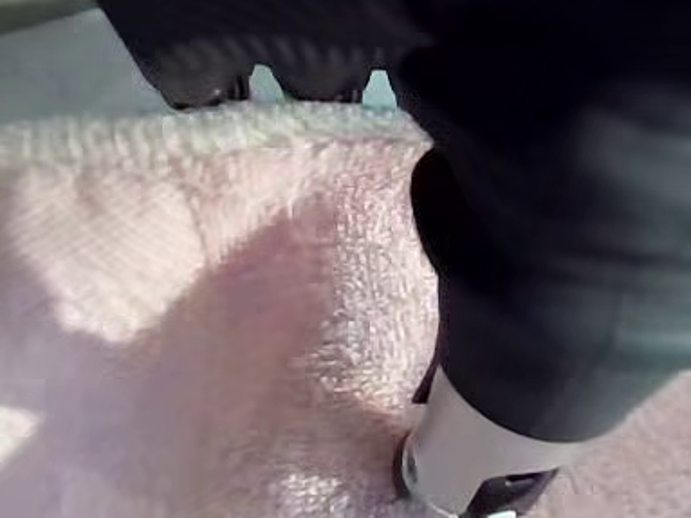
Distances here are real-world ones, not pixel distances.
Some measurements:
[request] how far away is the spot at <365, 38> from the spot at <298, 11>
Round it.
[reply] 1 cm.
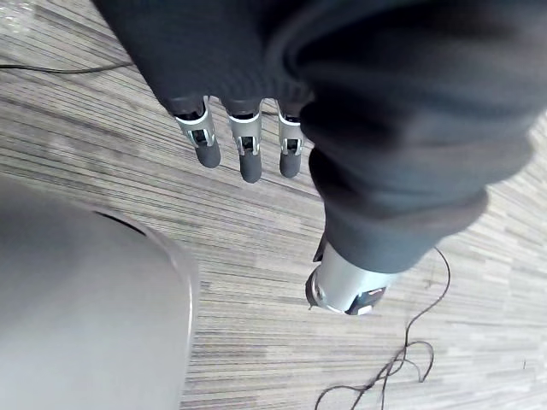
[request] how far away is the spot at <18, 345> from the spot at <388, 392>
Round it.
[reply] 110 cm.
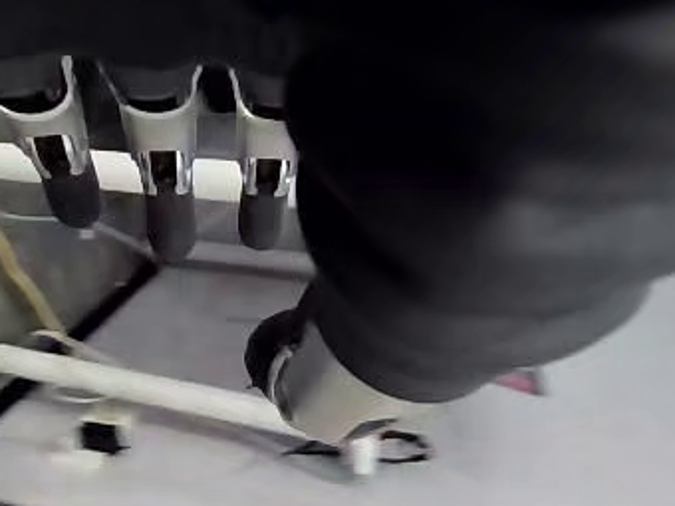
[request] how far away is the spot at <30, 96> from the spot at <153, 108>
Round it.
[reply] 3 cm.
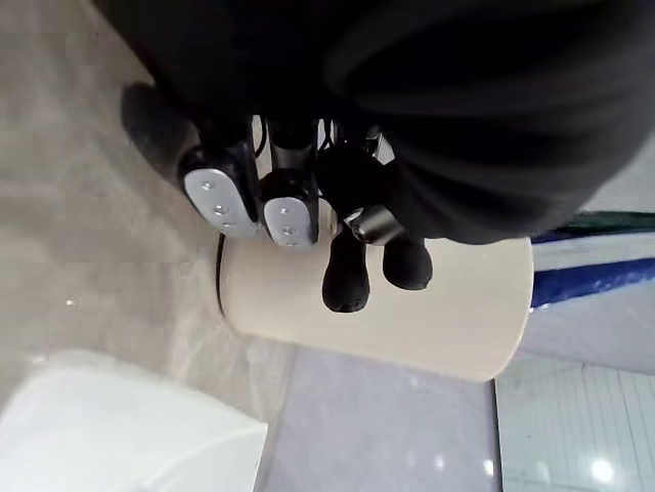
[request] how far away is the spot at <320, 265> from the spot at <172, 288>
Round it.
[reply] 6 cm.
